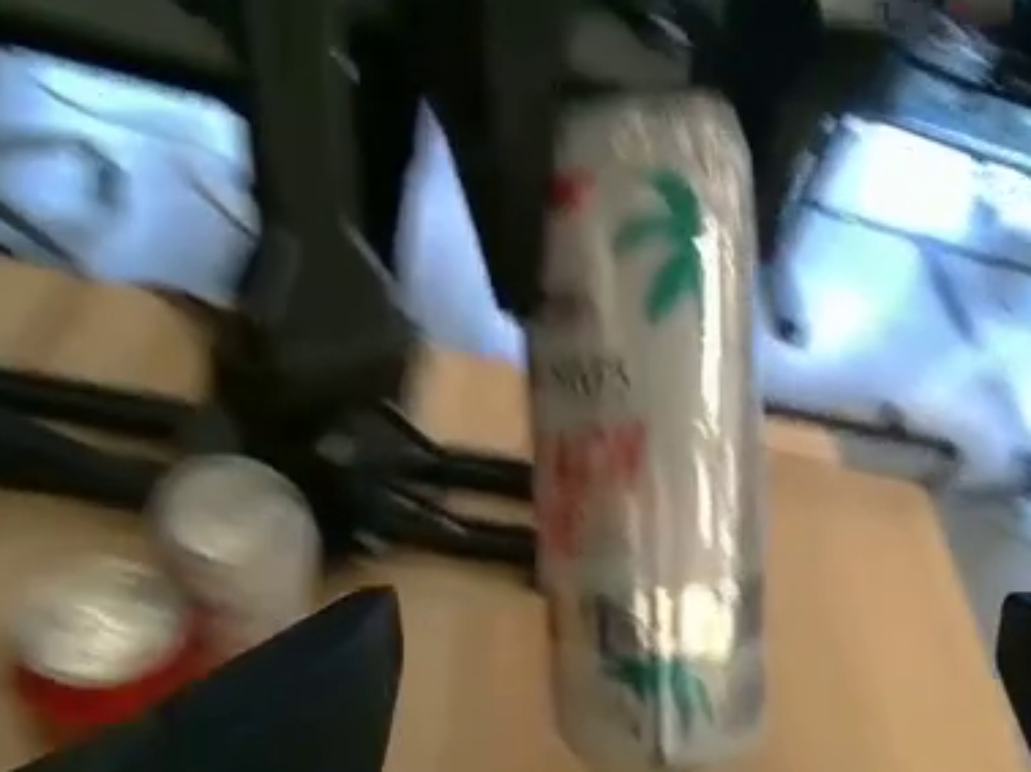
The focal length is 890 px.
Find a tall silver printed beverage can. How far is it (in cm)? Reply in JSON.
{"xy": [636, 331], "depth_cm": 19.0}
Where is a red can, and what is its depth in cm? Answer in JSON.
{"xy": [105, 626], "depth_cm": 31.9}
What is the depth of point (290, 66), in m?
0.365
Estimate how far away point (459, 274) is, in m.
2.114
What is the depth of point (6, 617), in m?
0.431
